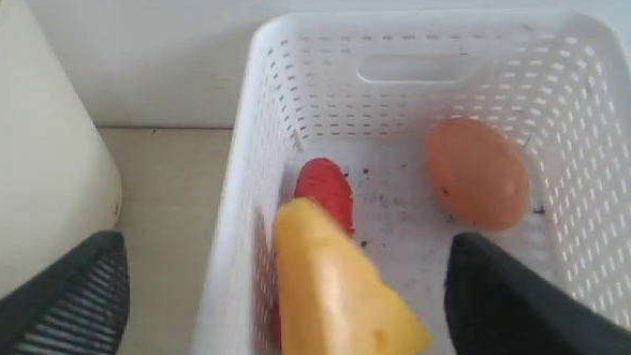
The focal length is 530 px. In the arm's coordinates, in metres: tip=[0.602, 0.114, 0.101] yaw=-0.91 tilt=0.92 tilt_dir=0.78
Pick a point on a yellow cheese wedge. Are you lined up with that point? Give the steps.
Yellow cheese wedge: pixel (341, 305)
Where the gripper would land if lowered straight down: (316, 330)
Gap right in the picture ≈ 0.009 m
Gap up in the picture ≈ 0.008 m
Picture right, in the arm's axes = (cos(yaw), sin(yaw)) = (cos(-0.91), sin(-0.91)) = (0.614, -0.790)
Picture up, in the arm's axes = (-sin(yaw), cos(yaw)) = (0.790, 0.614)
Move = gap right · picture right + gap up · picture up = 0.009 · (0.614, -0.790) + 0.008 · (0.790, 0.614) = (0.012, -0.002) m
New position = tip + move = (0.602, 0.114) + (0.012, -0.002) = (0.614, 0.112) m
Distance to move = √(0.012² + (-0.002)²) = 0.012 m
Lined up (within 0.02 m)? 0.012 < 0.02, so yes
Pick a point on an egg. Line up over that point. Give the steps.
Egg: pixel (477, 173)
Where the gripper would land if lowered straight down: (316, 330)
Gap right in the picture ≈ 0.071 m
Gap up in the picture ≈ 0.072 m
Picture right, in the arm's axes = (cos(yaw), sin(yaw)) = (cos(-0.91), sin(-0.91)) = (0.614, -0.790)
Picture up, in the arm's axes = (-sin(yaw), cos(yaw)) = (0.790, 0.614)
Move = gap right · picture right + gap up · picture up = 0.071 · (0.614, -0.790) + 0.072 · (0.790, 0.614) = (0.100, -0.012) m
New position = tip + move = (0.602, 0.114) + (0.100, -0.012) = (0.702, 0.102) m
Distance to move = √(0.100² + (-0.012)²) = 0.101 m
Lined up before moving (within 0.02 m)? 0.101 ≥ 0.02, so no
